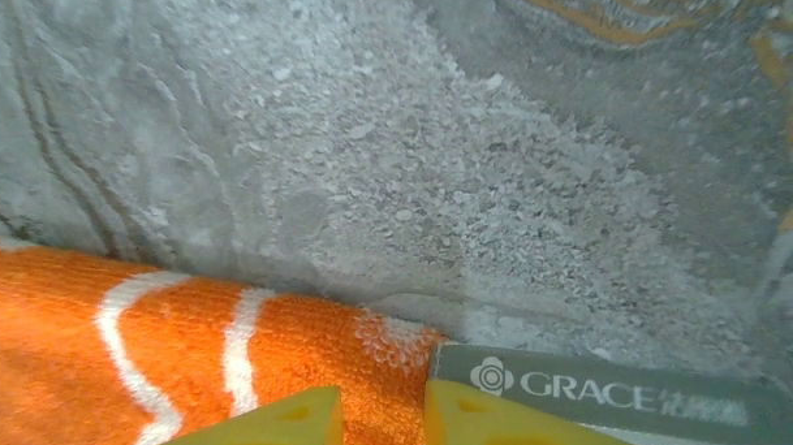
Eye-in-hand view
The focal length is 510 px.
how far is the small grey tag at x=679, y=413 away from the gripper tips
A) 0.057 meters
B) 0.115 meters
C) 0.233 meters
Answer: A
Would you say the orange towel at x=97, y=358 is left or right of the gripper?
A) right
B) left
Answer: B
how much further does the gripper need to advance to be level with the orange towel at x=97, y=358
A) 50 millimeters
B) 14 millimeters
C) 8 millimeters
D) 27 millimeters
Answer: D
